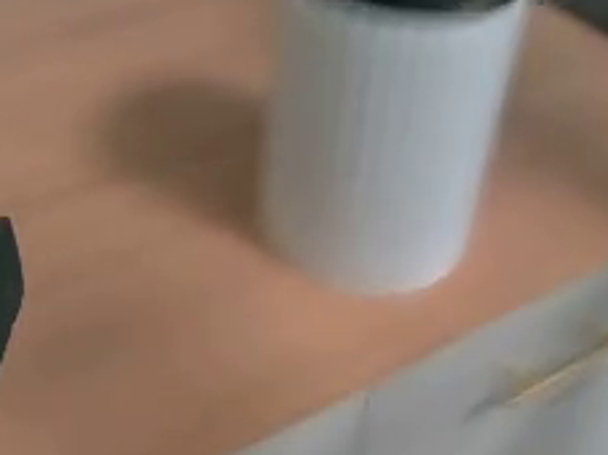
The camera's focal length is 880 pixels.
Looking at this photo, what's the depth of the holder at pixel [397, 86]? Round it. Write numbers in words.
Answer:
forty-seven centimetres
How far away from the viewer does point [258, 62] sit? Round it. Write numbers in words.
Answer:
seventy-six centimetres
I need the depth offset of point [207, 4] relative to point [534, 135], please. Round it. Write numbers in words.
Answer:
twelve centimetres
